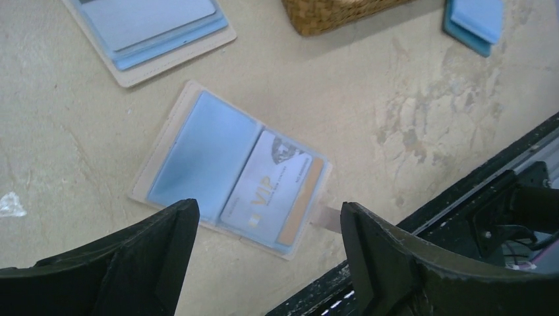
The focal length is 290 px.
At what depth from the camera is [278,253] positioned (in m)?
0.27

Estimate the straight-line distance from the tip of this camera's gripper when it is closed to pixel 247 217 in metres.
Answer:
0.10

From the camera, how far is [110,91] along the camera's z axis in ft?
0.69

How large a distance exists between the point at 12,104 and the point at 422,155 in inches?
15.44

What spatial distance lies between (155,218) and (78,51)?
16.7 centimetres

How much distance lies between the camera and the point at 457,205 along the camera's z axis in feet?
1.27

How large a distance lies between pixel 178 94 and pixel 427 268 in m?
0.22

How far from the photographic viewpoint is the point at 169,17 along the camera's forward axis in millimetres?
217

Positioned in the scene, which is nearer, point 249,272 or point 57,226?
point 57,226

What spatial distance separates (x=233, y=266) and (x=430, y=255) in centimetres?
20.9

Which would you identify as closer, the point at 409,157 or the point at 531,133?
the point at 409,157

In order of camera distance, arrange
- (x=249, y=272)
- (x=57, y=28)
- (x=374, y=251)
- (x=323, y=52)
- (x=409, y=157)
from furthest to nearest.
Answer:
(x=409, y=157) > (x=323, y=52) > (x=249, y=272) > (x=57, y=28) > (x=374, y=251)

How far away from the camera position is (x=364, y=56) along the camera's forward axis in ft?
1.02

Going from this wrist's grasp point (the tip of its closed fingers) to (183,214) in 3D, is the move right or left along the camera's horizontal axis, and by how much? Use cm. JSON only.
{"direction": "left", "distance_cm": 3.7}

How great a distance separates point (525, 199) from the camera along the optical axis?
0.40m

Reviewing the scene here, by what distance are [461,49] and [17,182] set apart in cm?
48.8

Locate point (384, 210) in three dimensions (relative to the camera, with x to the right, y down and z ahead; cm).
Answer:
(11.8, 6.0, 33.0)

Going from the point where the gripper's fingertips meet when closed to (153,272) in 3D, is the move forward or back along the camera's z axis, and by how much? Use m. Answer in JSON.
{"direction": "back", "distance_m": 0.051}

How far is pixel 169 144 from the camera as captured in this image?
9.02 inches

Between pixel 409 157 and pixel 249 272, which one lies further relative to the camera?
pixel 409 157

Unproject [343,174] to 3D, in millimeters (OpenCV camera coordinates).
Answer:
(64, 17, 303)

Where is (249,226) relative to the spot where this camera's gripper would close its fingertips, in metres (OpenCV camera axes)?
(-0.022, 0.033, 0.098)

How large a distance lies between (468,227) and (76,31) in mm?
483

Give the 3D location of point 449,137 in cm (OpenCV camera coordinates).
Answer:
(22.0, -2.8, 37.5)

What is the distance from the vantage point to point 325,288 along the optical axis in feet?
0.98

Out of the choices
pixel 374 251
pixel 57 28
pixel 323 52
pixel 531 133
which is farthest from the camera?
pixel 531 133

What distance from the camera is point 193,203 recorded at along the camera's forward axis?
0.462 feet
